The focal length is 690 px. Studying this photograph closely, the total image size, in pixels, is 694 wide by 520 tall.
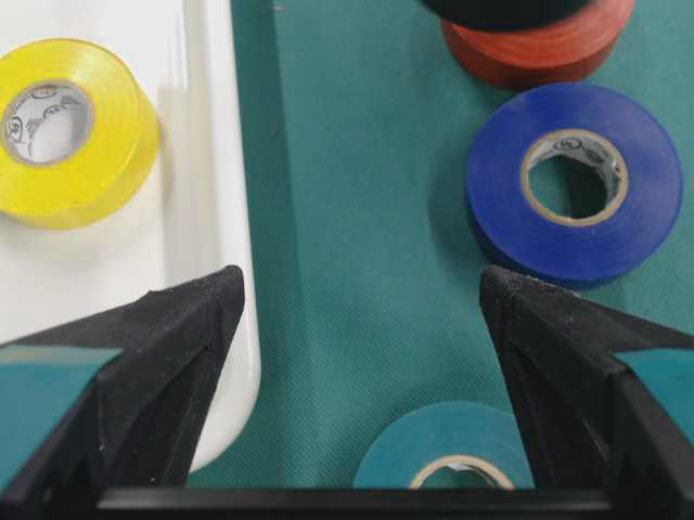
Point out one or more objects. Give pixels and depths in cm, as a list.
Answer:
- teal roll [450, 451]: 22.3 cm

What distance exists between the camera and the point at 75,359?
97 millimetres

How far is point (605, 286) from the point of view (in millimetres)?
253

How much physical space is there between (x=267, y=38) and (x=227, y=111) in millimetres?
66

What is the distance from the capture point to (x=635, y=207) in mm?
241

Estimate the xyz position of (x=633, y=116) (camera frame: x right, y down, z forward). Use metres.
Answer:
(0.109, -0.051, 0.250)

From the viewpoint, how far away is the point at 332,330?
25.6 cm

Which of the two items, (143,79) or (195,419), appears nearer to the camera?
(195,419)

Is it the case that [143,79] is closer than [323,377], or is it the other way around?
[323,377]

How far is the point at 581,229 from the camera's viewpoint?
0.790ft

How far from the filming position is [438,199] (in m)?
0.267

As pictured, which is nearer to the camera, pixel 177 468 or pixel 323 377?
pixel 177 468

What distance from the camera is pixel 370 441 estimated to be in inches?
9.60

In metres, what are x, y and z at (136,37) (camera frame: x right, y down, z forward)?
(-0.087, -0.095, 0.300)

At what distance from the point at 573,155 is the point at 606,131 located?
1.8cm

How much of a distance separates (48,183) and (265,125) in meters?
0.087

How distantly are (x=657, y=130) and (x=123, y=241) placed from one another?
0.206m

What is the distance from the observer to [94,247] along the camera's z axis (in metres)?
0.275
